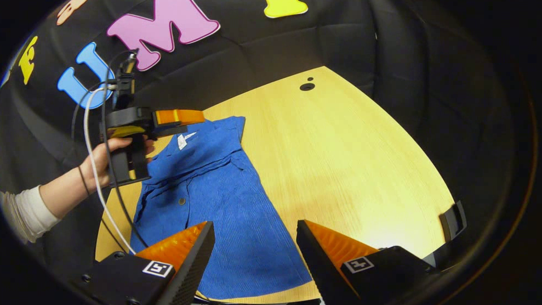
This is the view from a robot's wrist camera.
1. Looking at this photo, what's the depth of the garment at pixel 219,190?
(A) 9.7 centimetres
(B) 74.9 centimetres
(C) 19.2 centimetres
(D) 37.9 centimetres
D
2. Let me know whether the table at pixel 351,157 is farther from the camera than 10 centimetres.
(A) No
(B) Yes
B
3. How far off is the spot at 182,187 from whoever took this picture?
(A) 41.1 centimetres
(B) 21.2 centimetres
A
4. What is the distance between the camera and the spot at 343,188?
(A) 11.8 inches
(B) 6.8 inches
A
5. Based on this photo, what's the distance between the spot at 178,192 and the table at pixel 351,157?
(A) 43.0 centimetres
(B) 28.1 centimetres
A
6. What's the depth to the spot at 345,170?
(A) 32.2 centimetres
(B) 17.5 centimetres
A
